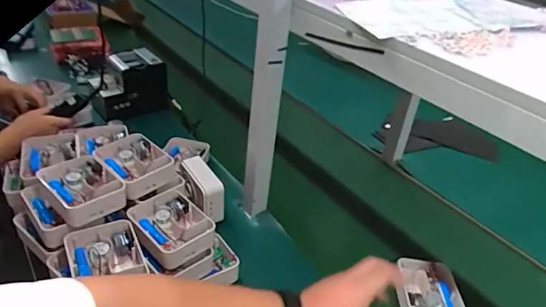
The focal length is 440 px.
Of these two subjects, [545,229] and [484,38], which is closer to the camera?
[484,38]

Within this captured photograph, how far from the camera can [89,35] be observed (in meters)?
1.34

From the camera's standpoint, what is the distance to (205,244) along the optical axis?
0.70 metres

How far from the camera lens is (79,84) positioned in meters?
1.23

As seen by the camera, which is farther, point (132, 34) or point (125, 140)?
point (132, 34)

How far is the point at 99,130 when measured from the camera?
914mm

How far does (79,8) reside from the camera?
4.796 feet

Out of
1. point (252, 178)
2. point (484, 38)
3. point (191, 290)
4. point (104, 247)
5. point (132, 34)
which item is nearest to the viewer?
point (191, 290)

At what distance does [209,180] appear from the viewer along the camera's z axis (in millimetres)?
831

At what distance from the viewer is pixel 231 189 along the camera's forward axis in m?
0.94

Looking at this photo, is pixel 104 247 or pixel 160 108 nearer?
pixel 104 247

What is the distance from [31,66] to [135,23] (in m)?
0.39

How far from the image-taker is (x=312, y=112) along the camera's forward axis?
47.12 inches

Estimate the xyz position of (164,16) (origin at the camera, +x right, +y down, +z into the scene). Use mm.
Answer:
(-382, -483, 1543)

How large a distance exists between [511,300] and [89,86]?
113.3 cm

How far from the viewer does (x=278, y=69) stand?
749mm

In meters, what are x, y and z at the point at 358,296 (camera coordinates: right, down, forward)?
(0.111, 0.186, 0.569)

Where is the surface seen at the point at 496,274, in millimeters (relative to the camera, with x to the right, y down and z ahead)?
(497, 269, 976)

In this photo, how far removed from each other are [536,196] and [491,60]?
67.5cm

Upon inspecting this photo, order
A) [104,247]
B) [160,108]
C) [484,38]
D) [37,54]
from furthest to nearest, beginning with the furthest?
1. [37,54]
2. [160,108]
3. [104,247]
4. [484,38]

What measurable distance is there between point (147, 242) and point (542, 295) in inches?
31.93

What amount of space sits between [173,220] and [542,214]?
86.2cm

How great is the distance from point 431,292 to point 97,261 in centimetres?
55.4
